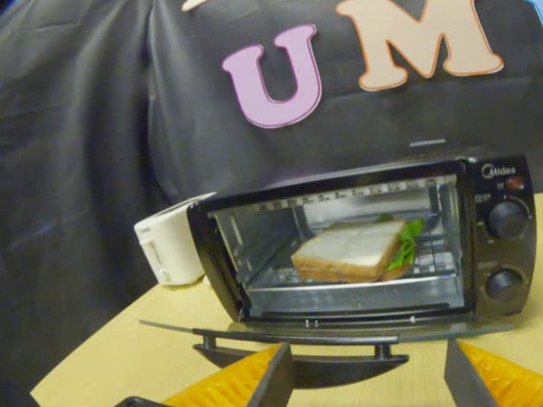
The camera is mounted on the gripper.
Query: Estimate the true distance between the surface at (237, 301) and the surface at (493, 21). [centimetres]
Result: 85.8 centimetres
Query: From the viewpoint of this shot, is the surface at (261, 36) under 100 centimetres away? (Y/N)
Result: Y
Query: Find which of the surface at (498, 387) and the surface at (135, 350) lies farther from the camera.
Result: the surface at (135, 350)
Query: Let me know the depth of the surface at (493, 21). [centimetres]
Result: 46.9 centimetres
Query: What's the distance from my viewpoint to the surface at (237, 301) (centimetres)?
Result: 34.3 centimetres
